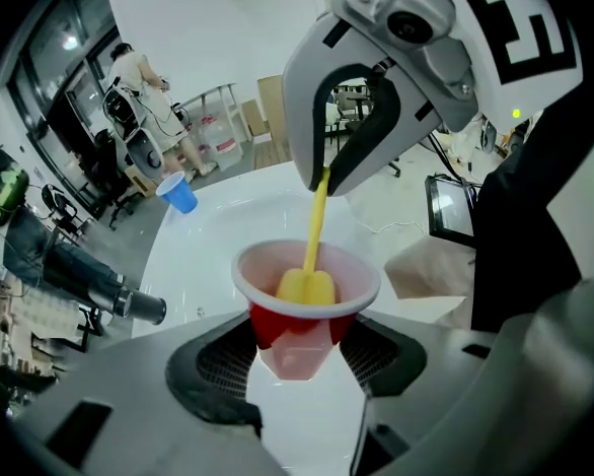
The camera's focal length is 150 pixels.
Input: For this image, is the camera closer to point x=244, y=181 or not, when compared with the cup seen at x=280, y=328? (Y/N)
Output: N
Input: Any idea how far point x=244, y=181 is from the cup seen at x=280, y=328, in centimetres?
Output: Roughly 35.8cm in a straight line.
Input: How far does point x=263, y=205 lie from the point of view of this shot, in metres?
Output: 0.298m.
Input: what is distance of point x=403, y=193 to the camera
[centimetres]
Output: Estimated at 127.3cm.
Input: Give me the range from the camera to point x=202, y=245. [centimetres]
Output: Estimated at 25.9cm.
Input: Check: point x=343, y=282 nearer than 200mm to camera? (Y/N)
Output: Y
